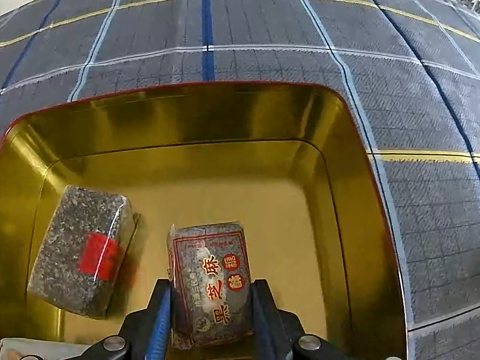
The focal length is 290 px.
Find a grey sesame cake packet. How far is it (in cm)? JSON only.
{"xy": [209, 286], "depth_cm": 10.8}
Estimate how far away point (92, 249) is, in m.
0.119
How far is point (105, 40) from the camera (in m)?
0.221
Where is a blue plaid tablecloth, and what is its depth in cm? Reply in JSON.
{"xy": [450, 223], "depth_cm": 14.0}
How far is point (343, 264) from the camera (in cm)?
13.6
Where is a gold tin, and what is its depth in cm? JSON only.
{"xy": [356, 195], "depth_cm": 11.6}
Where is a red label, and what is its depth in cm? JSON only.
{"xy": [99, 257], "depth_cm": 11.8}
